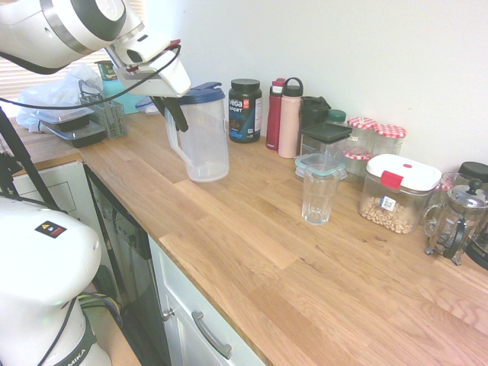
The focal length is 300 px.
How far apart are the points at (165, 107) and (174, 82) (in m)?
0.110
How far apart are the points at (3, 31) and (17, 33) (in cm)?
1.9
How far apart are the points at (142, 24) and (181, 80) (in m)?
0.119
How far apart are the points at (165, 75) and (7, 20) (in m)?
0.231
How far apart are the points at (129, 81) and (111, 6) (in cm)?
18.3
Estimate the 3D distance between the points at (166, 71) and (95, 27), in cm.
12.2
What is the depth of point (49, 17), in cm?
40.3
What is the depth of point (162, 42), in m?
0.508
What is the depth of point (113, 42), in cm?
50.8
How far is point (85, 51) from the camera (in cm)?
44.6
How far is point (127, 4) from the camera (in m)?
0.501
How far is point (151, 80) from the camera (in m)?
0.563
